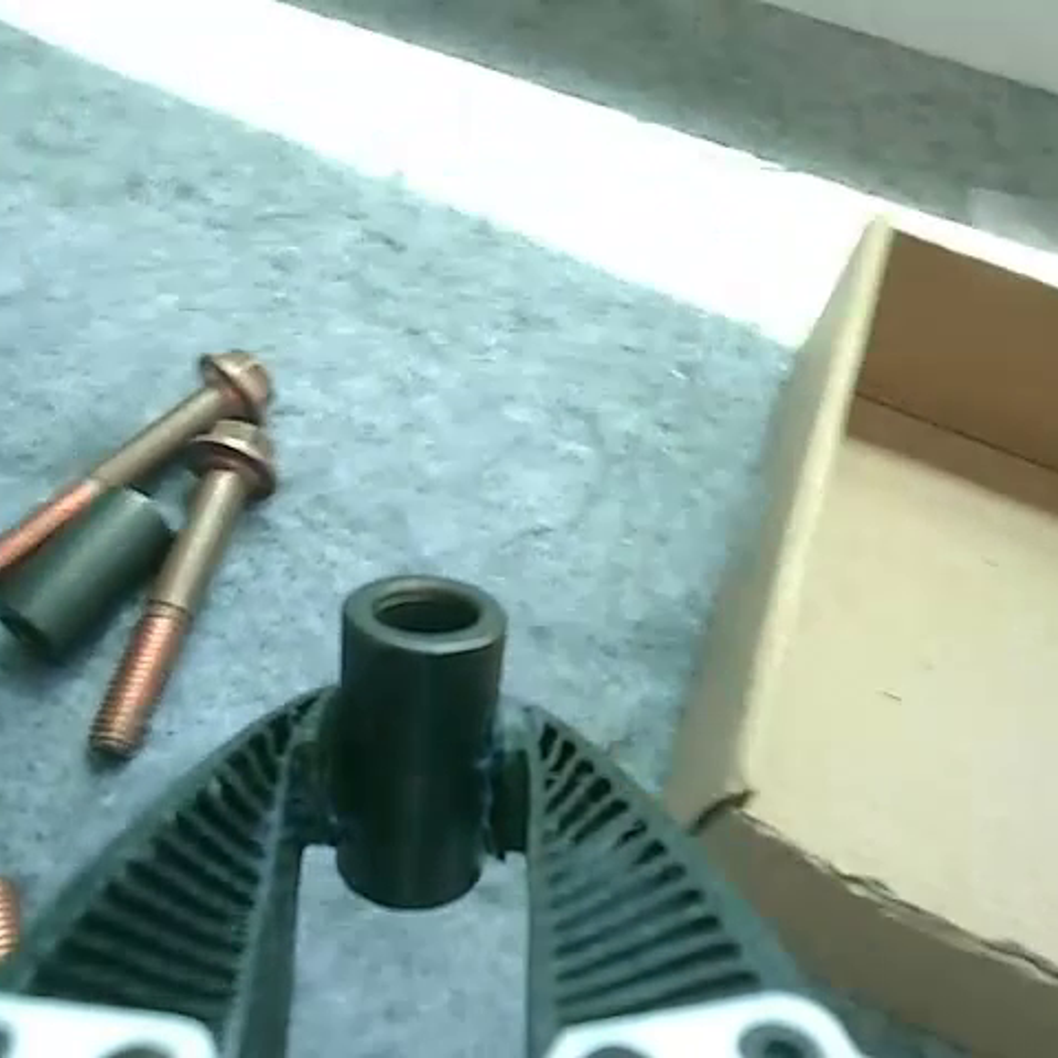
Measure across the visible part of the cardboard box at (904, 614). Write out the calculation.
Real span ≈ 16.4 cm
Opposite edges: (904, 232), (904, 1017)
Span in pixels = 1017 - 232 = 785 px
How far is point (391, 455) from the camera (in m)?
0.234
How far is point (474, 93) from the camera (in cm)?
32.6
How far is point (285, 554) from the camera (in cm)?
21.4
